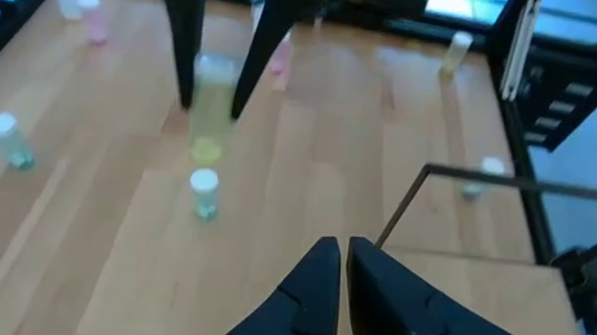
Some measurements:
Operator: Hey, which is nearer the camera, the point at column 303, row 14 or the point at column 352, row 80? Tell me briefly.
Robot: The point at column 303, row 14, it seems.
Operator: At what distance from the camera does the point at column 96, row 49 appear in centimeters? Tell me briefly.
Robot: That's 60.1 centimetres.
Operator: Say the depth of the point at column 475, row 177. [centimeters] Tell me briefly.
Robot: 31.0 centimetres, roughly.
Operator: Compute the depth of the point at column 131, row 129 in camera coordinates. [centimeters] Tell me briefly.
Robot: Its depth is about 52.1 centimetres.
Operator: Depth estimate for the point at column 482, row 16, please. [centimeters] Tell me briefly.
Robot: Depth: 74.9 centimetres.
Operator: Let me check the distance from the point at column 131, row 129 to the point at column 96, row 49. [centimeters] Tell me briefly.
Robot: Somewhere around 16.5 centimetres.
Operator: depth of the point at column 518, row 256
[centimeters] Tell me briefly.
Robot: 48.7 centimetres from the camera.
